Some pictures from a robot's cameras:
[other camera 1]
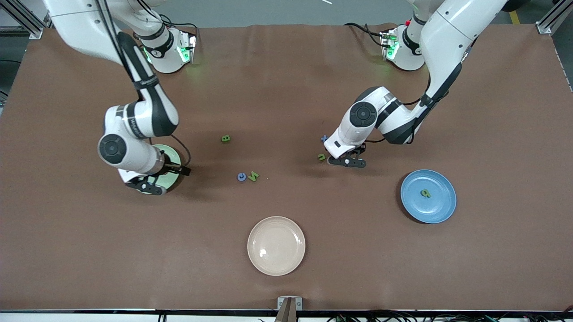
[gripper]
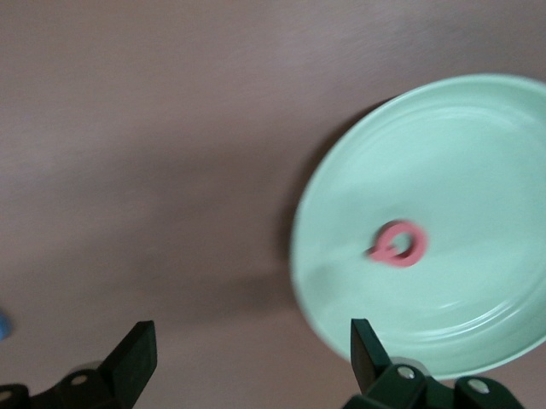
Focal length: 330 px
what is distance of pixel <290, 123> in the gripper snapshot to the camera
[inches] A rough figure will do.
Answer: 8 inches or so.
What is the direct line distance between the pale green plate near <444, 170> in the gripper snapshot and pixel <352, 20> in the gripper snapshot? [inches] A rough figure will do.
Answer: ~4 inches
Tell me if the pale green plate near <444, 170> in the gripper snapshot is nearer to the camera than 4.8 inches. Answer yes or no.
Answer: No.
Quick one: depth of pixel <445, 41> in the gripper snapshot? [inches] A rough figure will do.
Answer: Approximately 7 inches.
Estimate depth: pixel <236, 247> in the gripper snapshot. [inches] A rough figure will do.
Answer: Somewhere near 9 inches.
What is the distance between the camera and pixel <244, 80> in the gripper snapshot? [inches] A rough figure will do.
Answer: 8 inches or so.
